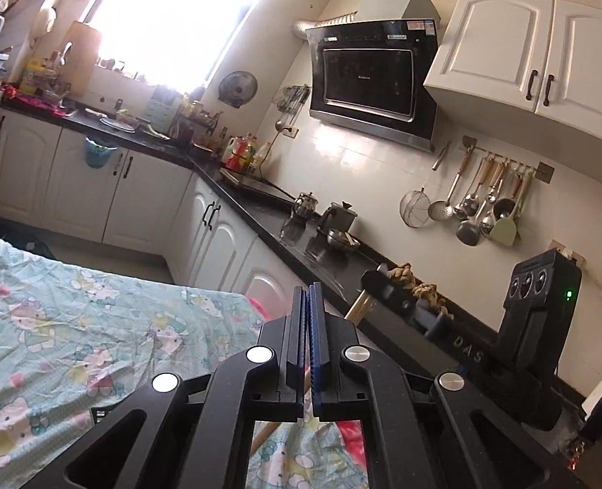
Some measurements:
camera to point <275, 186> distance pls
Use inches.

77.3

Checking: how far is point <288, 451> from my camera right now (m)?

0.419

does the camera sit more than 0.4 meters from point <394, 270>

Yep.

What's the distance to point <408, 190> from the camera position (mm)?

1278

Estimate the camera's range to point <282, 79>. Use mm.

2189

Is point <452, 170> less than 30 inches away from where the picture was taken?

Nope.

